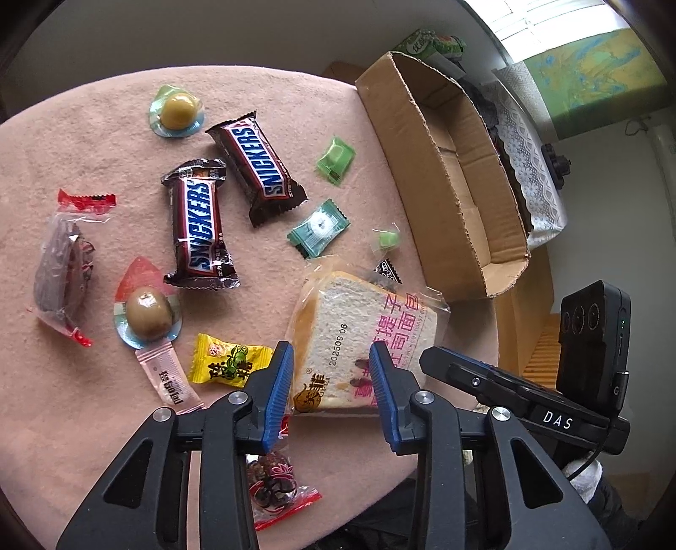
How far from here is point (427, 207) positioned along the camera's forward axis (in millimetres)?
210

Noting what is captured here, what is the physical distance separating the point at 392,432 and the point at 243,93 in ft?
0.776

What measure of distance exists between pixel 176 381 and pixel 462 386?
0.164 meters

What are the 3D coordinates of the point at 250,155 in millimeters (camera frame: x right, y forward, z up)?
(-51, 141, 77)

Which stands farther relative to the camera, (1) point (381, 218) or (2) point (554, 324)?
(2) point (554, 324)

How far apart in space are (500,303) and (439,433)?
107.2cm

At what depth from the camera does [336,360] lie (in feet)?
0.444

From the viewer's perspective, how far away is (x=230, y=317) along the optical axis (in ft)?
0.474

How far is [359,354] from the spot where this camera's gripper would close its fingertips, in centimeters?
2.0

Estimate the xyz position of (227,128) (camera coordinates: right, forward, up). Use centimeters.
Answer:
(-6.8, 13.6, 9.8)

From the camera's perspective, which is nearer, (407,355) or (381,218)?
(407,355)

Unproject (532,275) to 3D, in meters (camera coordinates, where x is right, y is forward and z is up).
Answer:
(1.248, 1.280, 0.037)

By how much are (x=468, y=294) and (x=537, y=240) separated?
3.184 ft

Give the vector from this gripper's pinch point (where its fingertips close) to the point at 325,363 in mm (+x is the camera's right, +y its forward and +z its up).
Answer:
(-4, 2, -9)

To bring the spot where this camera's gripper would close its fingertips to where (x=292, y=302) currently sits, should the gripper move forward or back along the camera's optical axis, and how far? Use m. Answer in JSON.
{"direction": "forward", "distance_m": 0.037}

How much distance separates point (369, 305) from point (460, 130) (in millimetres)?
321

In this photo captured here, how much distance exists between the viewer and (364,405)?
5.76 inches

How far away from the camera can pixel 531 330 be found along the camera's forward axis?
3.882ft

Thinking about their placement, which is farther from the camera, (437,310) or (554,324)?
(554,324)

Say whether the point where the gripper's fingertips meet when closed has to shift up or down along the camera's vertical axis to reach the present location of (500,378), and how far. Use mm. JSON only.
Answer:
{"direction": "down", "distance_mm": 20}

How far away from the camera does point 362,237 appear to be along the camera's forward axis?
0.206m

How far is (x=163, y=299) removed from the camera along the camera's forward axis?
11.7 centimetres

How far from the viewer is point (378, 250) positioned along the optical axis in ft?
0.683

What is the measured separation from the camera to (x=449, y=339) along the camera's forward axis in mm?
251

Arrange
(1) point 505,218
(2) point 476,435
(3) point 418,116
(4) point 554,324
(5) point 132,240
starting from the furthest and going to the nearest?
(4) point 554,324, (1) point 505,218, (3) point 418,116, (5) point 132,240, (2) point 476,435

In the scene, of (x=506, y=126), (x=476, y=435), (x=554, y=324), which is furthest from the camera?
(x=554, y=324)

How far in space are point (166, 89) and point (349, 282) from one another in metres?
0.194
